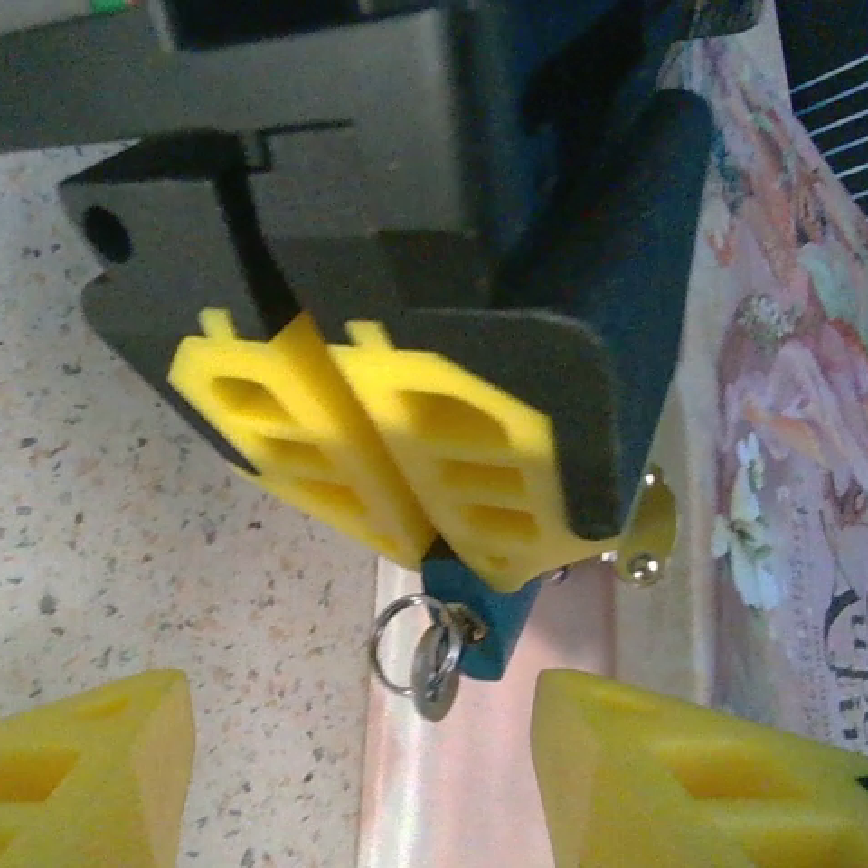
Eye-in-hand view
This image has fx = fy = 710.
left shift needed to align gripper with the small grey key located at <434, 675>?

no

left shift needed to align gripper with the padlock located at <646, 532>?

no

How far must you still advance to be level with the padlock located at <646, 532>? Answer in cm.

approx. 3.9 cm

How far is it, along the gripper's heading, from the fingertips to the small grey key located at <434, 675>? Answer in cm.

approx. 1.2 cm

